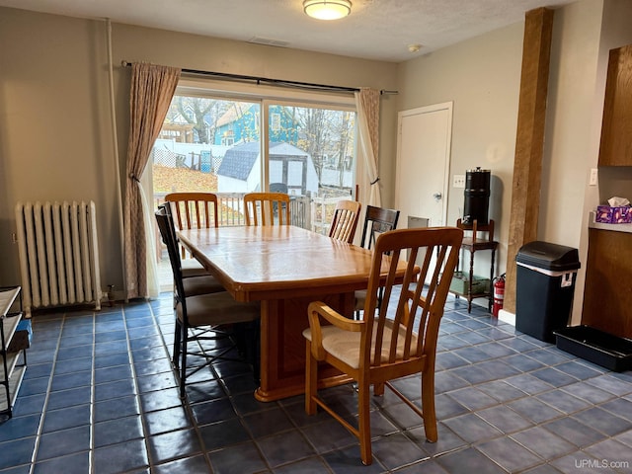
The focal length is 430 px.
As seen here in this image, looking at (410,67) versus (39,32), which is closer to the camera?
(39,32)

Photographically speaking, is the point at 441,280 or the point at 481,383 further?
the point at 481,383

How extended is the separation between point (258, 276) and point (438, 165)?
3.16m

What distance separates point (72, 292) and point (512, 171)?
395cm

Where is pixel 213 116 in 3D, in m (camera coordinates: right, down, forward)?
(-1.04, -1.23, 4.39)

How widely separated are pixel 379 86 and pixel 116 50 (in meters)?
2.83

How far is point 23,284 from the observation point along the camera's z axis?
11.7 feet

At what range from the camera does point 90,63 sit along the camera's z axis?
3.75 m

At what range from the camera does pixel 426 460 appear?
186 cm

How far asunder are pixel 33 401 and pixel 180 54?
3140 mm

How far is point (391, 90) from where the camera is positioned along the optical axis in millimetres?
5164

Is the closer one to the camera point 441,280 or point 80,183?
point 441,280

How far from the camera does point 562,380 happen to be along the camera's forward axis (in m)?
2.63

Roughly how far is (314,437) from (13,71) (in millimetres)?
3680

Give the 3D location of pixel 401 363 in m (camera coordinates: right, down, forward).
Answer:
(0.36, 0.54, 1.84)

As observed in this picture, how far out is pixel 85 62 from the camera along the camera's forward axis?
12.2ft

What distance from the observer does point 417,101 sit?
4887mm

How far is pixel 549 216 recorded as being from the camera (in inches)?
136

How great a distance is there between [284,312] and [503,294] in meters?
2.31

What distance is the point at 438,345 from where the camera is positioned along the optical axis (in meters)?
3.14

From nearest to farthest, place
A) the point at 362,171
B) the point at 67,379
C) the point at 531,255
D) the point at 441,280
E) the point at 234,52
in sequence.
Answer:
1. the point at 441,280
2. the point at 67,379
3. the point at 531,255
4. the point at 234,52
5. the point at 362,171

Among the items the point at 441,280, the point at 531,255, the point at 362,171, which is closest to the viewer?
the point at 441,280

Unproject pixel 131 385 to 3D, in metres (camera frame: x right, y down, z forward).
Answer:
(-1.06, 0.85, 2.48)
